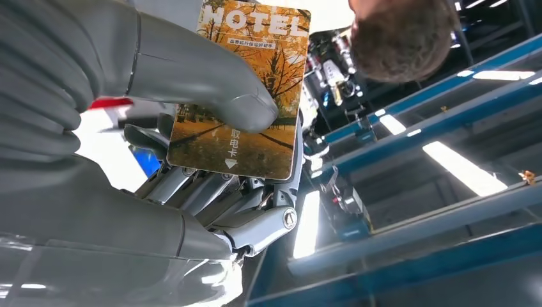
Measured from the camera, point (527, 255) is 1.66 metres away.
Seen from the camera, point (351, 293) lies at a depth of 2.09 metres.
Looking at point (327, 51) and point (320, 259), the one further back is point (327, 51).
Seen from the camera, point (381, 149) lies at a depth of 4.15 metres.
When point (417, 144) and point (439, 263) are compared by distance to the camera, the closer is point (439, 263).
A straight line from point (417, 144) to point (327, 51) would be 1.88 metres long.
